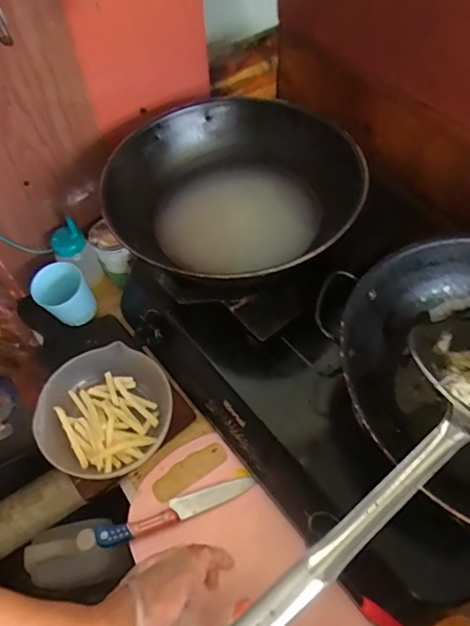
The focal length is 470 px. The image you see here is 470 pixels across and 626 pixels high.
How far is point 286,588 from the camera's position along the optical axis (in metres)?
0.34

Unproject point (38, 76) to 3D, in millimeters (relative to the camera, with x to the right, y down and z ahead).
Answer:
(-249, -300, 590)

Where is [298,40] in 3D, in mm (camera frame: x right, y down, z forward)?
(101, -432, 736)

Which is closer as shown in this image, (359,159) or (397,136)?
(359,159)

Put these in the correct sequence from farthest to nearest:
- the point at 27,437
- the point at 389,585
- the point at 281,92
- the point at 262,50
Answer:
the point at 27,437
the point at 281,92
the point at 262,50
the point at 389,585

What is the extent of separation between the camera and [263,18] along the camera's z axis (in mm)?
811

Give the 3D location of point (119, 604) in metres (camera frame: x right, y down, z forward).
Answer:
(-0.100, 0.252, 0.402)

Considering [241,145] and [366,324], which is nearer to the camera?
[366,324]

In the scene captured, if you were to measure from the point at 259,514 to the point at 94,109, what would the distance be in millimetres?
614

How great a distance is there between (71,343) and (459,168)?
1.974 feet

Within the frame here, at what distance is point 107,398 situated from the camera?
64.8cm

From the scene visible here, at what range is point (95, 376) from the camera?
65.3 centimetres

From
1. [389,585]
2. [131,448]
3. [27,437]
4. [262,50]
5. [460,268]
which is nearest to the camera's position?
[389,585]

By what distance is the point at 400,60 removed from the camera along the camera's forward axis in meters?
0.81

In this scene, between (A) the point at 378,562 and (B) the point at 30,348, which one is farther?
(B) the point at 30,348

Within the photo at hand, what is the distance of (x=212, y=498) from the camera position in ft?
1.93

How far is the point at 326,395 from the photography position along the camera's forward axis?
677 millimetres

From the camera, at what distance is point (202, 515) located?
57.9cm

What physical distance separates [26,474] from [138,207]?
970 mm

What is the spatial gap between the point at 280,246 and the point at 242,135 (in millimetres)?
161

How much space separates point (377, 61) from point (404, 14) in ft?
0.25

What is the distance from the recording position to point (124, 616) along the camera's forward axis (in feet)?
1.27

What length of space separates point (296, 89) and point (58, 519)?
1035mm
